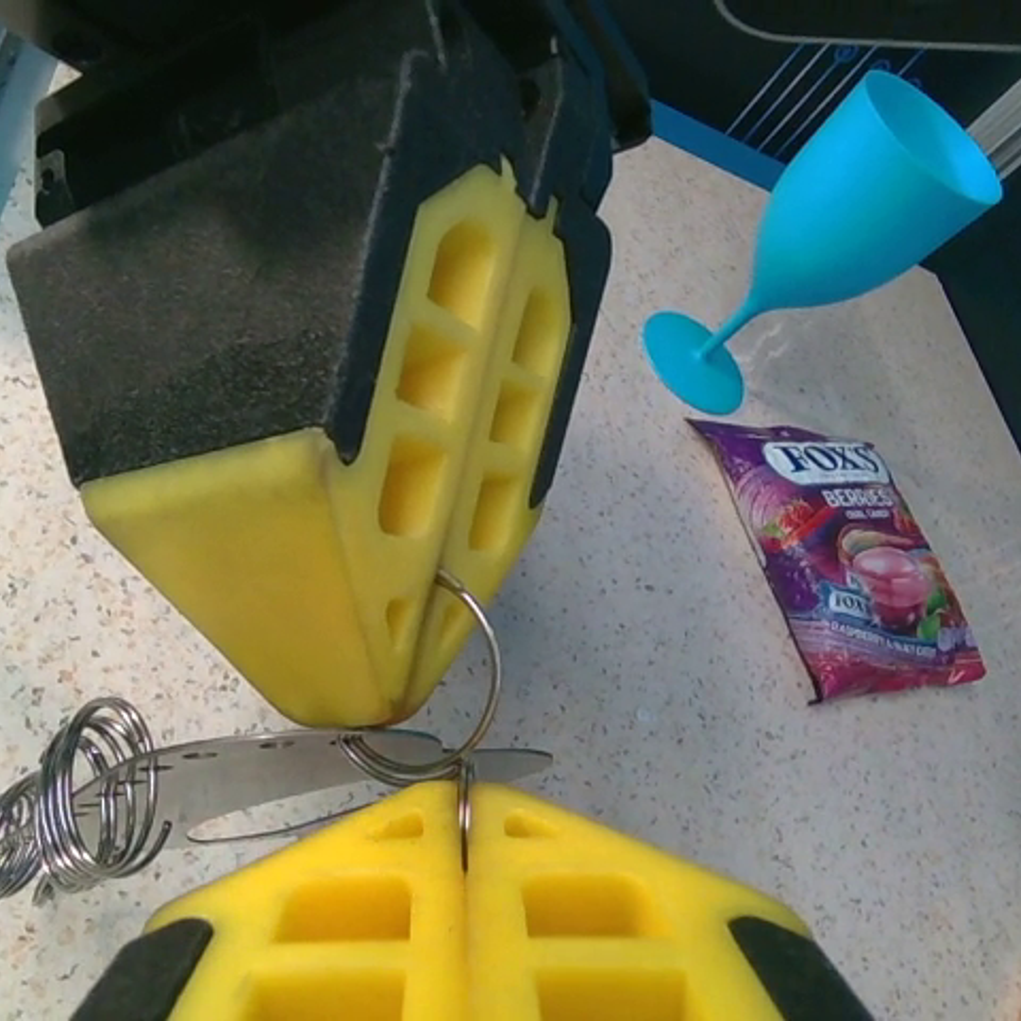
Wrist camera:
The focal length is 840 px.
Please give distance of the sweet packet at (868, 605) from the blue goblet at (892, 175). 19.9 cm
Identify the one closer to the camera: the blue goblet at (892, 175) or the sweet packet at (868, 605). The blue goblet
